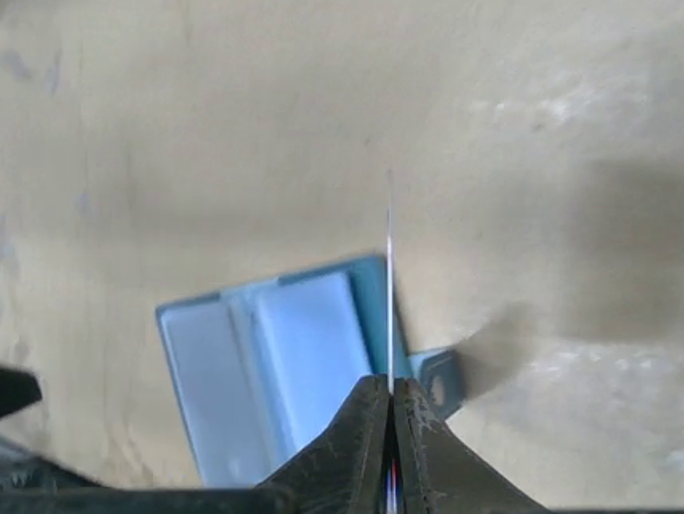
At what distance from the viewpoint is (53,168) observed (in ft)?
1.35

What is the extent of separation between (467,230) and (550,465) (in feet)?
0.28

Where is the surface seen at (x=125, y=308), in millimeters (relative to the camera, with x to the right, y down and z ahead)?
(-117, 29, 389)

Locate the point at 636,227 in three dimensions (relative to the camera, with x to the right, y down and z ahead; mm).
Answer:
(86, -9, 195)

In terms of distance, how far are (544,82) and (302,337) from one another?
13.9 cm

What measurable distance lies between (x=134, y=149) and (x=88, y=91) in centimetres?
4.6

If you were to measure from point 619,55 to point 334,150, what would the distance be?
11.3 centimetres

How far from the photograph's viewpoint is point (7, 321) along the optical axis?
1.621 ft

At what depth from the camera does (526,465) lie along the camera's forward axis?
0.769 ft

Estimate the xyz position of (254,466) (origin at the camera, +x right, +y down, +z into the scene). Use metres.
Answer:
(-0.040, 0.097, 0.321)

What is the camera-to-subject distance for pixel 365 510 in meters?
0.08

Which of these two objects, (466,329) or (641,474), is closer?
(641,474)

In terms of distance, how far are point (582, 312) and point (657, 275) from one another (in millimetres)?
27

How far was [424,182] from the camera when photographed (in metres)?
0.24

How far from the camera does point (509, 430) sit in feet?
0.78

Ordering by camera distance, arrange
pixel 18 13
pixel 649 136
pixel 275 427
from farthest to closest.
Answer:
pixel 18 13, pixel 275 427, pixel 649 136

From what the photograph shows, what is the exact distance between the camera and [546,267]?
216 millimetres

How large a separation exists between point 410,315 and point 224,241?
10.6cm

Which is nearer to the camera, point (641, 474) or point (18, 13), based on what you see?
point (641, 474)

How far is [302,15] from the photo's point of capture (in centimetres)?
26.6

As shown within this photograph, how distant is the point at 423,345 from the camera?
25.5 cm

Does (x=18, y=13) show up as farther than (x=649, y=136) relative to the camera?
Yes

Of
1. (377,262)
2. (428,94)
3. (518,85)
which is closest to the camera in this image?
(518,85)
